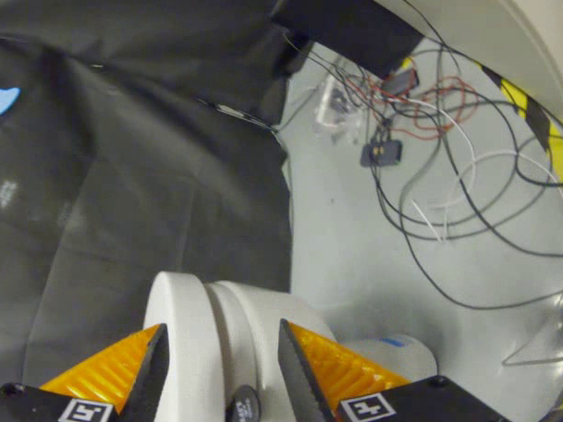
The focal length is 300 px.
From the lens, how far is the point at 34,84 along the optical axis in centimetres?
67.0

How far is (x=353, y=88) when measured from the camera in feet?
2.266

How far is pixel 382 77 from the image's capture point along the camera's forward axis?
22.29 inches

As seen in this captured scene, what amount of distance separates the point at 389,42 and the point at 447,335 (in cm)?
59.6

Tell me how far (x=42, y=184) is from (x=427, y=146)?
0.871 metres

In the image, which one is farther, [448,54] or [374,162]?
[374,162]

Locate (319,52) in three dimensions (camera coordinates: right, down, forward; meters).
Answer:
(0.151, -0.602, 0.878)

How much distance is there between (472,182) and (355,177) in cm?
29.9

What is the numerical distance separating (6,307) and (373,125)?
3.092 feet

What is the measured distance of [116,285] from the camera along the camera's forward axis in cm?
60.6

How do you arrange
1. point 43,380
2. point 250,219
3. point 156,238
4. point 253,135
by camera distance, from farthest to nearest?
point 253,135, point 250,219, point 156,238, point 43,380

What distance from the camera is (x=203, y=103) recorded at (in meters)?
0.939

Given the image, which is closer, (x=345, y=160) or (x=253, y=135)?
(x=345, y=160)

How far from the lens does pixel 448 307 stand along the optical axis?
369mm

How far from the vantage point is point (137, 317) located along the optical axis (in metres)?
0.597

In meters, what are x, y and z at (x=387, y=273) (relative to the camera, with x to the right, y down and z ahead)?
(0.189, 0.123, 0.498)

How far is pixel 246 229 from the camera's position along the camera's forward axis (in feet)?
2.753

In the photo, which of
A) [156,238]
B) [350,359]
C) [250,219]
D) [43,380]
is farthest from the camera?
[250,219]

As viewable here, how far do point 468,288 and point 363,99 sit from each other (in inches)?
20.34

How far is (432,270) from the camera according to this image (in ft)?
1.374

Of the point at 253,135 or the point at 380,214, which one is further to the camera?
the point at 253,135

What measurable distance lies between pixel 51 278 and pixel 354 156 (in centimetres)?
76.7

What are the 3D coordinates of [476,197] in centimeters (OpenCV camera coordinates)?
(28.3, -2.2, 36.9)
